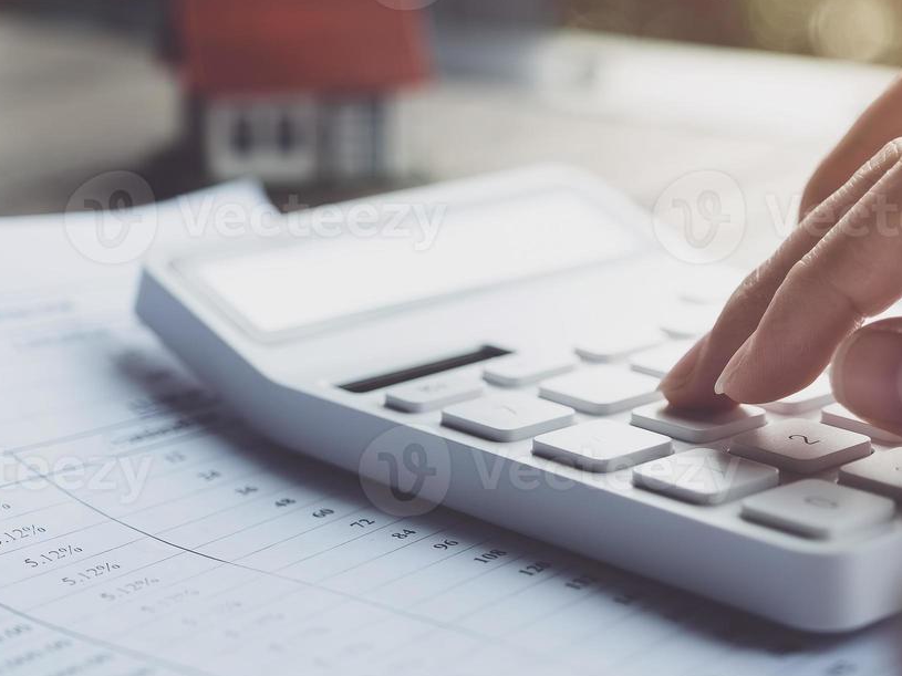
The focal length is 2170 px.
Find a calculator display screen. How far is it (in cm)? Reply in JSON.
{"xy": [408, 258], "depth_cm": 40.3}
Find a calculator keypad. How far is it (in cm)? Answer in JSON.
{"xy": [696, 451], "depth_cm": 31.8}
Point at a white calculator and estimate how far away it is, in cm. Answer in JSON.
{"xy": [560, 396], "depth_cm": 33.8}
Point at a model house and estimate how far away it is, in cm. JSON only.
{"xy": [294, 65], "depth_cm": 56.1}
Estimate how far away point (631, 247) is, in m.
0.416
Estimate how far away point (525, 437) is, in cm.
32.5
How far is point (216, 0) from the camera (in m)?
0.566
